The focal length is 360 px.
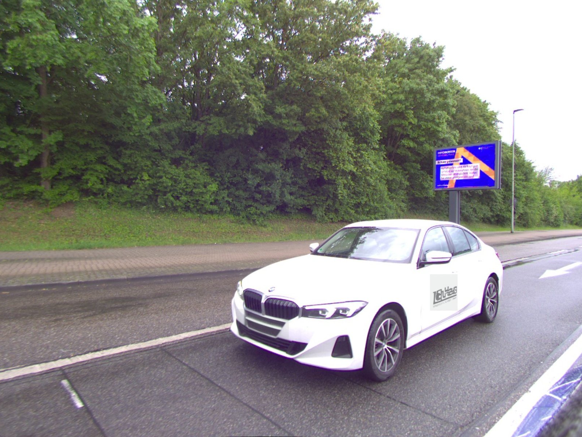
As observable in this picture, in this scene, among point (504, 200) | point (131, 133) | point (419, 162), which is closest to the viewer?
point (131, 133)

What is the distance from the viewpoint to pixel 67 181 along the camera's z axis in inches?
600

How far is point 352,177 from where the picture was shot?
2434cm

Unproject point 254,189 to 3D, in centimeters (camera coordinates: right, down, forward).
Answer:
(-201, -150, 1950)

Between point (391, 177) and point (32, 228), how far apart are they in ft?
73.3

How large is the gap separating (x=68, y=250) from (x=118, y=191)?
5417 millimetres

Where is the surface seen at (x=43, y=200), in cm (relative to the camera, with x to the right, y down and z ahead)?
(-1032, -72, 1442)

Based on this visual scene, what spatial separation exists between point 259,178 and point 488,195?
31.6 metres

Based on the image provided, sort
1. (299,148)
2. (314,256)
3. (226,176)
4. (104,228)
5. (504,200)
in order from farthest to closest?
(504,200)
(299,148)
(226,176)
(104,228)
(314,256)

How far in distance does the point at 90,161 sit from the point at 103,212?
2219 millimetres

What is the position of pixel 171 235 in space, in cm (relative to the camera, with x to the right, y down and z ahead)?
(-536, 75, 1589)

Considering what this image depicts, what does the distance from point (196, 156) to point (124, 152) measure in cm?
446

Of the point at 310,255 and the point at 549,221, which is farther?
the point at 549,221

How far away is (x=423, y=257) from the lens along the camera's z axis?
418cm

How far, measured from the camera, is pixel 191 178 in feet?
56.8

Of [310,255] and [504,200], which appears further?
[504,200]

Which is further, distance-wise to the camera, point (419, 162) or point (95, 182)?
point (419, 162)

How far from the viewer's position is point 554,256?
14.2 m

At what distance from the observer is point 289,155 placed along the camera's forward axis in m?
19.3

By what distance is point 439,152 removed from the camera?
24.8 meters

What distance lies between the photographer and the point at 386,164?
25596mm

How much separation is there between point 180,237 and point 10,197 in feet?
23.2

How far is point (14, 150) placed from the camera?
41.4 feet
